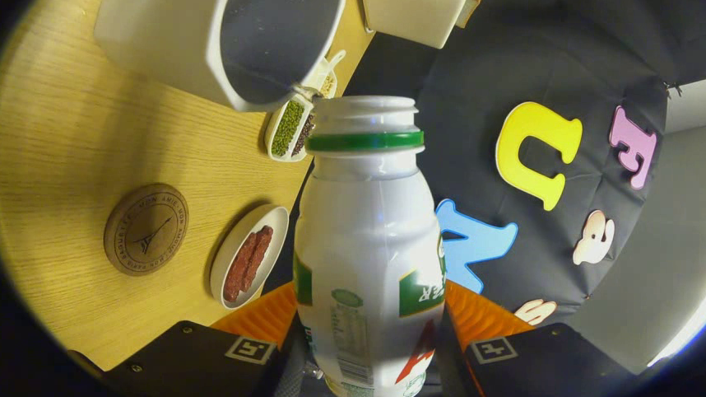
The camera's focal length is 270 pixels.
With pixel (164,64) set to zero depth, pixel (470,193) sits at 26 in.
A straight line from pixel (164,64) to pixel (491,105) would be 32 in long.
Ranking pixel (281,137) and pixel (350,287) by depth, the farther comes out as pixel (281,137).
